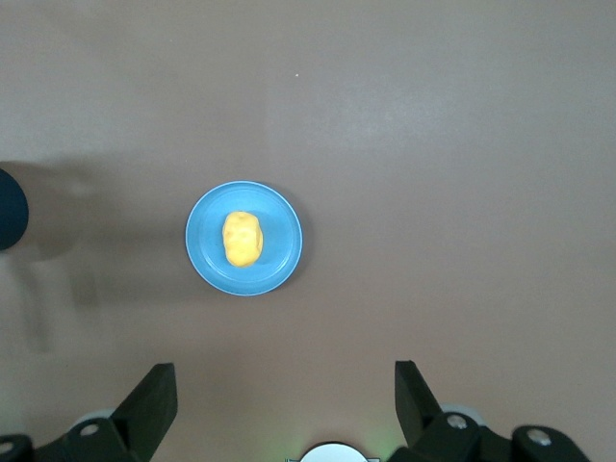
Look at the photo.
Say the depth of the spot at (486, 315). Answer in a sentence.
From the viewpoint of this photo, the spot at (486, 315) is 66.6 centimeters away.
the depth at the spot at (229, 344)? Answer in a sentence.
The spot at (229, 344) appears at a camera distance of 68.7 centimeters.
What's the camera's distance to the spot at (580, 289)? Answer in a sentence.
From where the picture was taken, the spot at (580, 289) is about 65.3 centimeters away.
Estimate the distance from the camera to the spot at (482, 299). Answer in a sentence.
The camera's distance to the spot at (482, 299) comes out to 66.1 centimeters.
